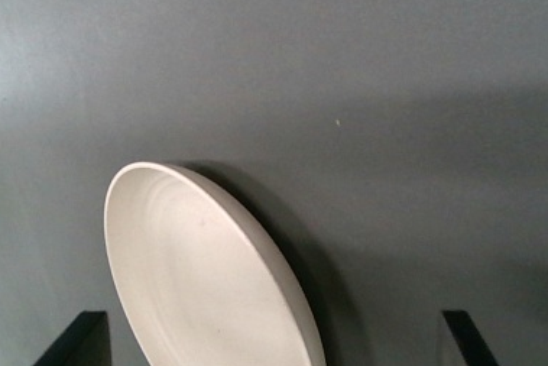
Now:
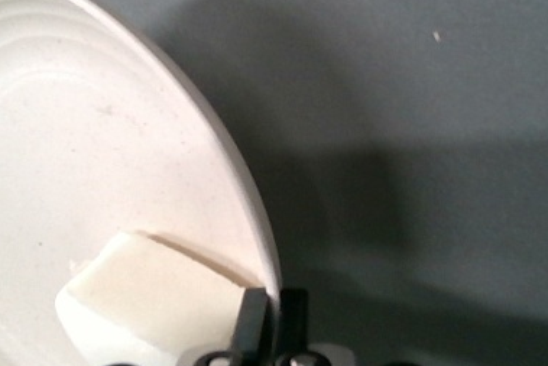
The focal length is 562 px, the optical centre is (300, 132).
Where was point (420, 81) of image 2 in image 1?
[329, 147]
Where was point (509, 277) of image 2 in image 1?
[386, 269]
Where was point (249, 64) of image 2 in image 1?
[231, 121]
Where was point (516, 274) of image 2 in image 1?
[389, 268]
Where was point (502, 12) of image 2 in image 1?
[369, 113]
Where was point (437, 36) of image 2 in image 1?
[337, 122]
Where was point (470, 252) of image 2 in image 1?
[365, 253]
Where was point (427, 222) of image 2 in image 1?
[340, 233]
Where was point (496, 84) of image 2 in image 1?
[369, 155]
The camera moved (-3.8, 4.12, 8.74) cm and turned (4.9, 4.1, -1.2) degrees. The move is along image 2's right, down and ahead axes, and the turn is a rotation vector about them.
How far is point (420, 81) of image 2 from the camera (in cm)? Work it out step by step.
Match in image 1: (329, 147)
Lens distortion: small
With the camera's turn undone = (329, 147) rotated by (-4.9, -4.1, 1.2) degrees = (288, 195)
Parallax in x = 288 - 420 = -132 px
Pixels from centre = 288 - 300 = -12 px
Depth = (focal length × move right - pixels from centre × move ahead) / parallax = (562 × (-3.8) - (-12) × 8.74) / (-132) = (-2135.6 - (-104.88)) / (-132) = -2030.72 / (-132) = 15.4 cm
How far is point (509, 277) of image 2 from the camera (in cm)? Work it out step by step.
Match in image 1: (386, 269)
Lens distortion: small
With the camera's turn undone = (386, 269) rotated by (-4.9, -4.1, 1.2) degrees = (343, 321)
Parallax in x = 343 - 509 = -166 px
Pixels from centre = 343 - 300 = 43 px
Depth = (focal length × move right - pixels from centre × move ahead) / parallax = (562 × (-3.8) - 43 × 8.74) / (-166) = (-2135.6 - 375.82) / (-166) = -2511.42 / (-166) = 15.1 cm
